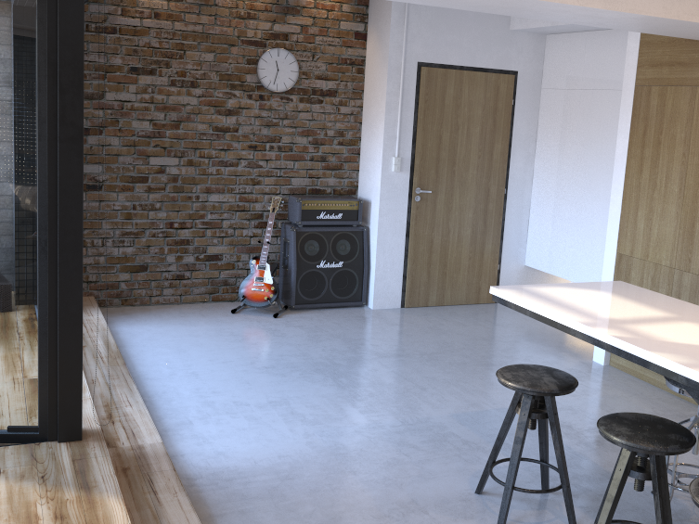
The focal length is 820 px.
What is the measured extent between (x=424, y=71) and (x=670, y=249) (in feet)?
8.73

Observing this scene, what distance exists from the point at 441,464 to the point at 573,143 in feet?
12.4

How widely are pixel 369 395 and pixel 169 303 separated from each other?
2.52 m

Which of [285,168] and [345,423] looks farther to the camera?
[285,168]

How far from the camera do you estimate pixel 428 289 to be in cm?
730

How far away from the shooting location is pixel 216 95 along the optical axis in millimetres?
6721

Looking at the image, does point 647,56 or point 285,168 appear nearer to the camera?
point 647,56

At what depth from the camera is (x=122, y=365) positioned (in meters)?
5.04

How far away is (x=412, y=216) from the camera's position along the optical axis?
7.10 metres

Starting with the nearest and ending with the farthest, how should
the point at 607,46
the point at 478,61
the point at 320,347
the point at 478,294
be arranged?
the point at 320,347, the point at 607,46, the point at 478,61, the point at 478,294

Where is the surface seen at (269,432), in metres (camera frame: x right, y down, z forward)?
(-0.42, 0.90, 4.40)

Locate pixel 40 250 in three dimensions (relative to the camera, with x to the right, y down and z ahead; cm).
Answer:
(-130, -5, 354)

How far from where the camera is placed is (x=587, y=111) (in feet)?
22.3

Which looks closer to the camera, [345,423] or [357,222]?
[345,423]

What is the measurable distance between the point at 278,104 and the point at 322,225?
42.8 inches

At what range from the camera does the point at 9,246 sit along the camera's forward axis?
3544mm

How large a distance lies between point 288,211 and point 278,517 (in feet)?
12.6

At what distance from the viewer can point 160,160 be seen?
6653mm

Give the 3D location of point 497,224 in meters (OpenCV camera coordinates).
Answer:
(1.35, -0.34, 7.45)

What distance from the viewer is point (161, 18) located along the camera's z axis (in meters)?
6.44

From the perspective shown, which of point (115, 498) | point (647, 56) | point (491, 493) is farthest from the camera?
point (647, 56)

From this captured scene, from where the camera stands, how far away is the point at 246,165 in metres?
6.93

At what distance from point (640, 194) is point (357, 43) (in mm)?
2876
